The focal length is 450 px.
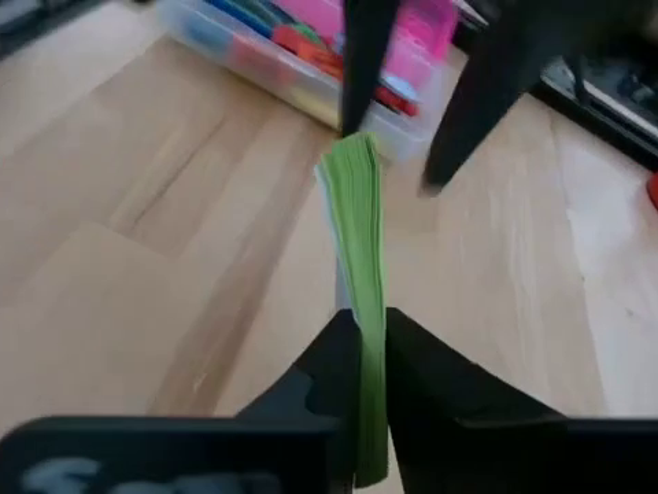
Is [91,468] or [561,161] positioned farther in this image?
[561,161]

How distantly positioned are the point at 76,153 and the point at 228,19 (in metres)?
0.142

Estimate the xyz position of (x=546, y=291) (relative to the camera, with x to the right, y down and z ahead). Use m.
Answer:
(0.163, 0.034, 0.334)

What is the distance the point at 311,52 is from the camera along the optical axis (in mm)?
319

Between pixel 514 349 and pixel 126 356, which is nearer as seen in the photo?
pixel 126 356

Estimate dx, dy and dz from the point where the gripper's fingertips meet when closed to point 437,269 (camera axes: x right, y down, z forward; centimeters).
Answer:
(6.3, -0.4, 18.6)

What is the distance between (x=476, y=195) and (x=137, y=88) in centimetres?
26.5

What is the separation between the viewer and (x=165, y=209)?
0.229 meters

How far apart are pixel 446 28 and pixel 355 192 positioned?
1.383 ft

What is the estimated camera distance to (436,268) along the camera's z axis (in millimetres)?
295

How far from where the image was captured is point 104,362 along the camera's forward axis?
175 millimetres

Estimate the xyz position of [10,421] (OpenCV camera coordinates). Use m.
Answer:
(-0.111, 0.061, 0.151)

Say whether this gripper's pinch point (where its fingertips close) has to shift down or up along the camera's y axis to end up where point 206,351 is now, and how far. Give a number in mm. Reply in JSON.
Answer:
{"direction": "down", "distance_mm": 27}

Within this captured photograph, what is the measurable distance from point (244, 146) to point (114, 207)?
0.095 metres

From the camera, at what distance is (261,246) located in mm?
242

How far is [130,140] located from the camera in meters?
0.245

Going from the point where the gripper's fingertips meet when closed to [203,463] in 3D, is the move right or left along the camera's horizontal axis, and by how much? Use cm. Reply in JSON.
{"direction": "left", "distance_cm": 1.9}

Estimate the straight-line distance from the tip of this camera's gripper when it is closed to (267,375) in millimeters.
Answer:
107

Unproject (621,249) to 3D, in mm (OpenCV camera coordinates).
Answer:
(282, 2, 429)

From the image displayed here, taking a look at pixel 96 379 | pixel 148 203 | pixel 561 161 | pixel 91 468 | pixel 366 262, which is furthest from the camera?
pixel 561 161

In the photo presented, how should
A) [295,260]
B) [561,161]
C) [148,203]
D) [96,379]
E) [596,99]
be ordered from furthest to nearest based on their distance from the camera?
[596,99] > [561,161] > [295,260] > [148,203] > [96,379]

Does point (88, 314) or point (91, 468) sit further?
point (88, 314)

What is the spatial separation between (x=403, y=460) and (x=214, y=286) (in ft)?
0.501

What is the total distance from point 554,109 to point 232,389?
557 mm

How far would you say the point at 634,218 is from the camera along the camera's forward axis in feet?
1.589

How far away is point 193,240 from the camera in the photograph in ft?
0.742

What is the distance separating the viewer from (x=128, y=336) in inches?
7.27
